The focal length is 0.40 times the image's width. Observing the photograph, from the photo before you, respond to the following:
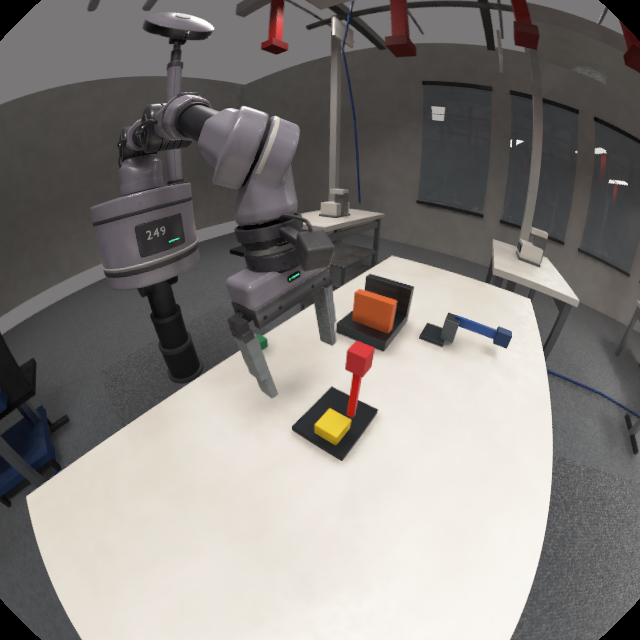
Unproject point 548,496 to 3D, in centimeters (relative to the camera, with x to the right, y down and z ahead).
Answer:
(45.9, 35.4, 27.5)

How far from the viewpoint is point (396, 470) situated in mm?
396

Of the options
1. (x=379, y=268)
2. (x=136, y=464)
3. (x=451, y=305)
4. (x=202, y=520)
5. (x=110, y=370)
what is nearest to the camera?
(x=202, y=520)

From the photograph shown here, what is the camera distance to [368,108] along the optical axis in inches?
149.17

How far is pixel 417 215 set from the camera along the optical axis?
14.313 feet

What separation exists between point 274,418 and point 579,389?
2.585 metres

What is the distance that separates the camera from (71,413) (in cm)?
115.5

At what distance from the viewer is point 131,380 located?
60.20 inches

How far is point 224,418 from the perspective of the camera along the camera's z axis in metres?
0.491

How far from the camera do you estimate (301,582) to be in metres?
0.227

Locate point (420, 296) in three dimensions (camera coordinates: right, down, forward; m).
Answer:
(0.413, -0.097, 0.994)

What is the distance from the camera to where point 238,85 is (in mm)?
4918

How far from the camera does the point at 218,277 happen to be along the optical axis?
10.379ft

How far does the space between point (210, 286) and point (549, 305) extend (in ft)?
15.655

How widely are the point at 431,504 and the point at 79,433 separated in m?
1.990

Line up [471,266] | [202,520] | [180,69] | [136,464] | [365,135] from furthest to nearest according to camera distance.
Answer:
[365,135] > [471,266] > [180,69] > [136,464] > [202,520]

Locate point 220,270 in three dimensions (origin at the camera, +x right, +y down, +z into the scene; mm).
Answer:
(-1405, -699, 3384)

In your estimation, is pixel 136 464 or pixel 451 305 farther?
pixel 451 305

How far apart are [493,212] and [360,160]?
2.783m

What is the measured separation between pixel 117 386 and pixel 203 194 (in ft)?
19.952

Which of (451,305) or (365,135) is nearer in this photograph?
(451,305)

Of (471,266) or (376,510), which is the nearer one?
(376,510)

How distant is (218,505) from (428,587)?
1.193ft
